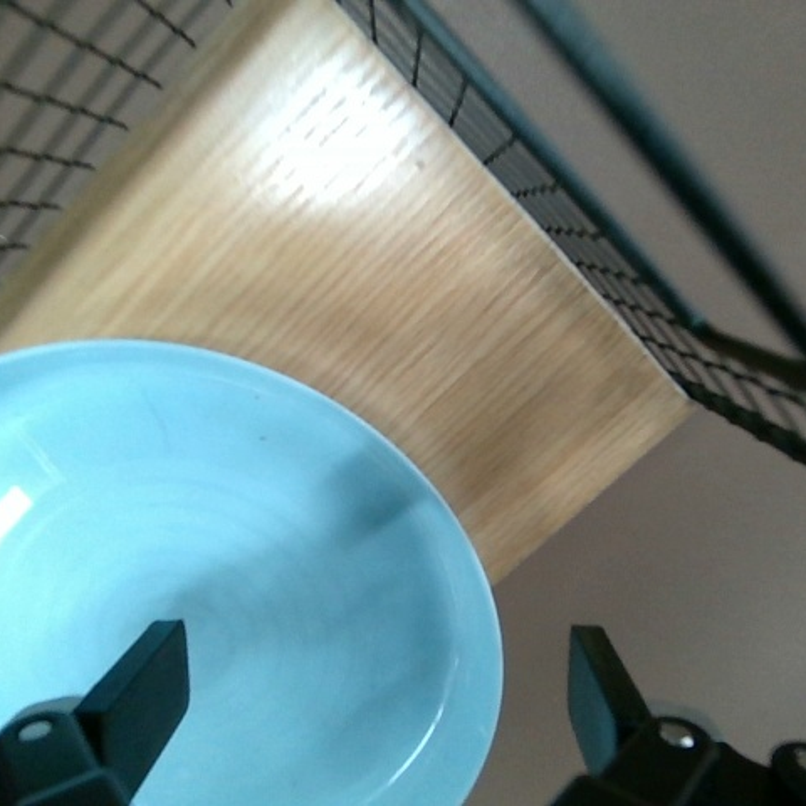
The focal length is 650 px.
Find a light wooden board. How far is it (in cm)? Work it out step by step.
Pixel: (294, 222)
Edges: (105, 163), (549, 536)
Size in pixels = sqrt((549 - 105)**2 + (536 - 163)**2) = 580 px
Actual size ~ 15.1 cm
Depth = focal length * actual size / size in pixels = 650 * 15.1 / 580 = 16.9 cm
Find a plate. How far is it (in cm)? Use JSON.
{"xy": [89, 491], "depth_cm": 17.3}
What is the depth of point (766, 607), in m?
0.381
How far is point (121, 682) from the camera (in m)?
0.121
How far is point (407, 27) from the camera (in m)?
0.164
